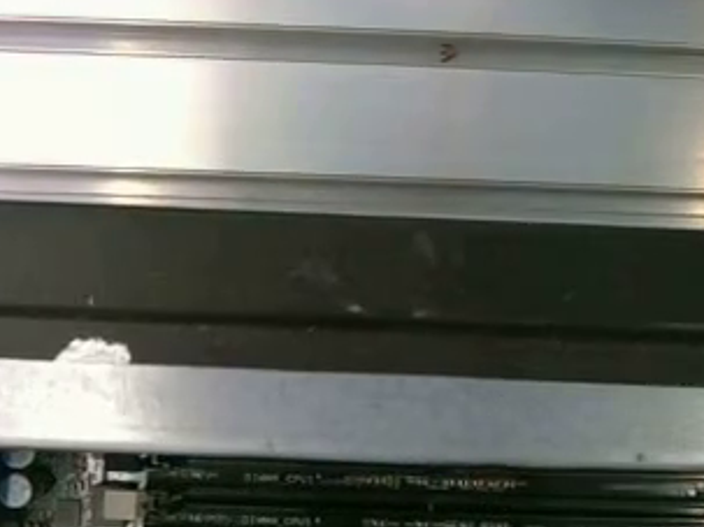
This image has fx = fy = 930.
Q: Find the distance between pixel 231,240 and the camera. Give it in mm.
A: Approximately 70 mm
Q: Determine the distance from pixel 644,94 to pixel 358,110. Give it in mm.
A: Approximately 78 mm
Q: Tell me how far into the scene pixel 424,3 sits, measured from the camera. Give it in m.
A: Approximately 0.253 m
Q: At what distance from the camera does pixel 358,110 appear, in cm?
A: Approximately 25.1 cm
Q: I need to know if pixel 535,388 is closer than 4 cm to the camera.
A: No
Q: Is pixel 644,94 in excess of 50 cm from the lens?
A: No
